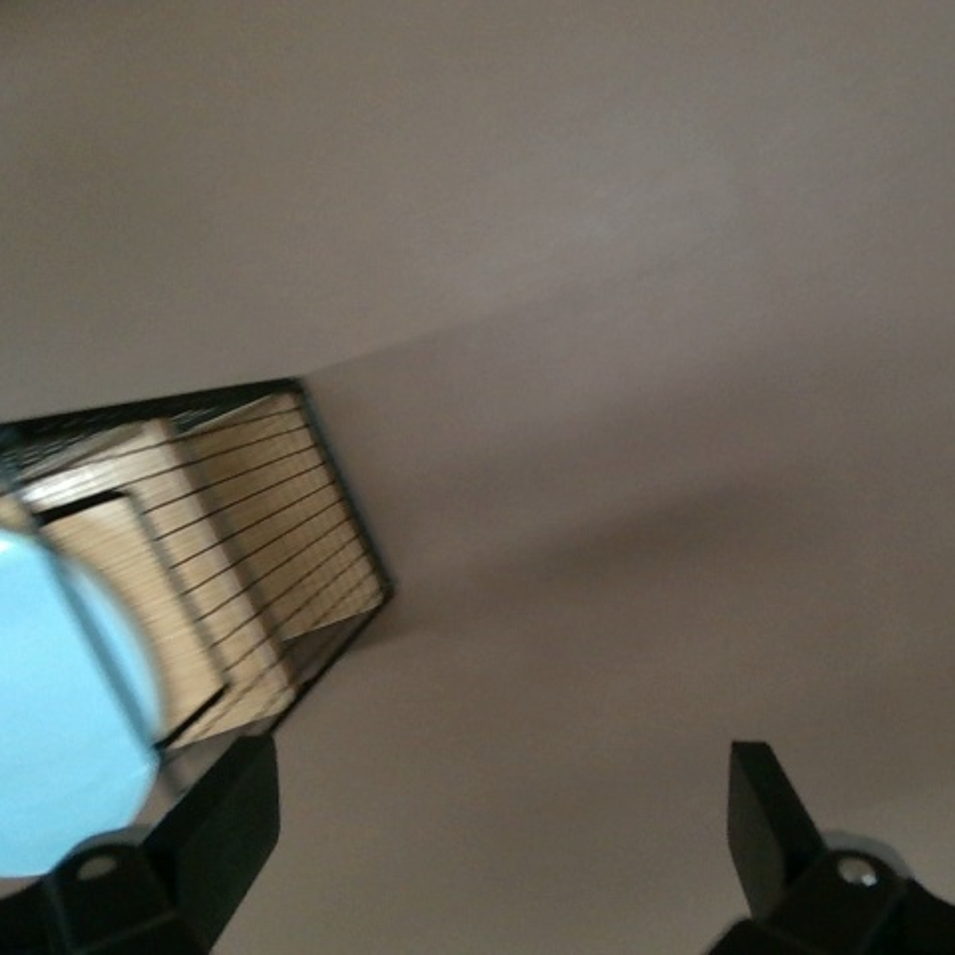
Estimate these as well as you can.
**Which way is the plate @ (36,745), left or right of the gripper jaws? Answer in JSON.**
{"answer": "left"}

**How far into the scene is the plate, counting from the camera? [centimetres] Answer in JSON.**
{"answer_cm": 35.9}

